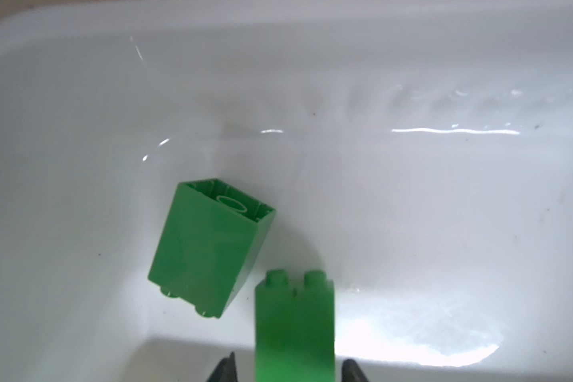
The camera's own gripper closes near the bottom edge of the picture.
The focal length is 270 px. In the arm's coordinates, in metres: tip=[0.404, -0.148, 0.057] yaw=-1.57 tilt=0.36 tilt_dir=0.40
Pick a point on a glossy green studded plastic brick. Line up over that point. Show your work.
Glossy green studded plastic brick: pixel (294, 335)
Spot straight below the gripper: (294, 343)
Error right in the image ~ 0.000 m
Error up in the image ~ 0.004 m
Image right, in the arm's axes = (cos(yaw), sin(yaw)) = (cos(-1.57), sin(-1.57)) = (0.001, -1.000)
Image up, in the arm's axes = (-sin(yaw), cos(yaw)) = (1.000, 0.001)
Move = error right * image right + error up * image up = 0.000 * (0.001, -1.000) + 0.004 * (1.000, 0.001) = (0.004, 0.000) m
Target = tip + move = (0.404, -0.148) + (0.004, 0.000) = (0.408, -0.148) m
Length of the move = sqrt(0.004**2 + 0.000**2) = 0.004 m
Lined up already (within 0.02 m)? 0.004 < 0.02, so yes
